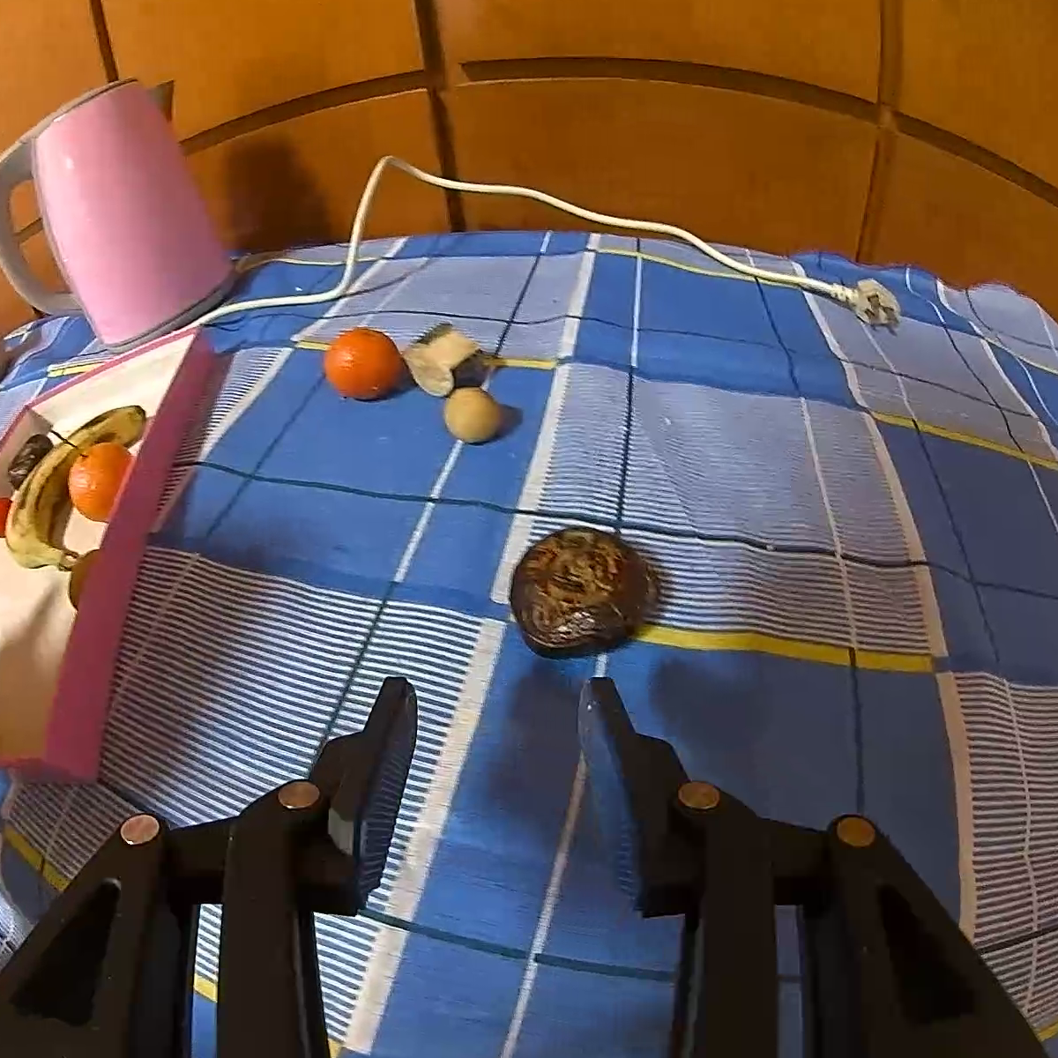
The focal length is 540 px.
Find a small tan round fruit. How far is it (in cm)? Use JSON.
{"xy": [472, 414], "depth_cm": 23.3}
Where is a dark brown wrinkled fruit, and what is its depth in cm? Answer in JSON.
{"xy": [579, 590], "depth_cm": 16.2}
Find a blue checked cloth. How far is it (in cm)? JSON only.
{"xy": [932, 557], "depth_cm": 17.9}
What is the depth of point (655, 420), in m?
0.245
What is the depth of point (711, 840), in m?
0.065
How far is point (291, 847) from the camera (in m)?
0.064
